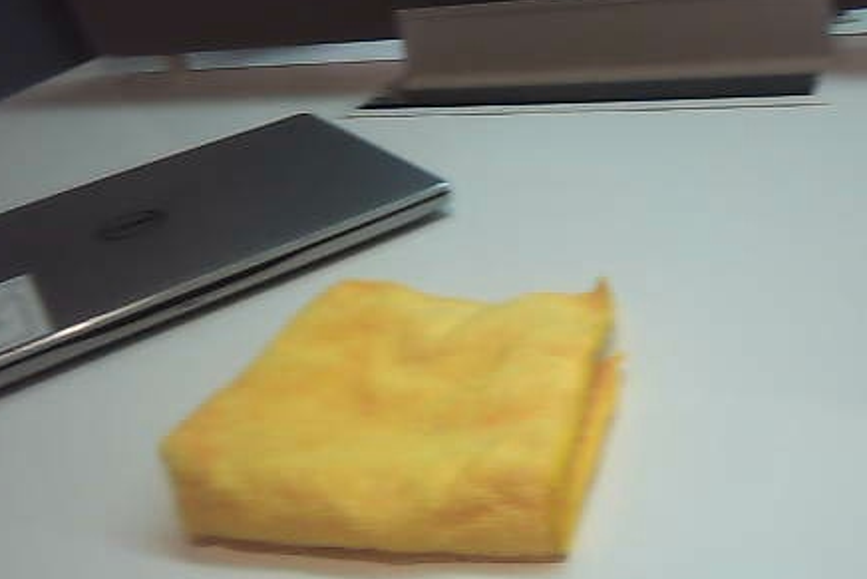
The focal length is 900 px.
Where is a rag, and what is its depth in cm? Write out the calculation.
Position in the image: (402, 422)
Endpoints: (186, 419), (607, 423)
Size in the image = sqrt((607 - 186)^2 + (423 - 419)^2) = 421 px
True size: about 15.8 cm
Distance from the camera = focal length * true size / size in the image = 900 * 15.8 / 421 = 33.8 cm
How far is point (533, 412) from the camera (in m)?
0.33
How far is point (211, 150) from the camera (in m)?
0.66
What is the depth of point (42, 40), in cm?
106.8
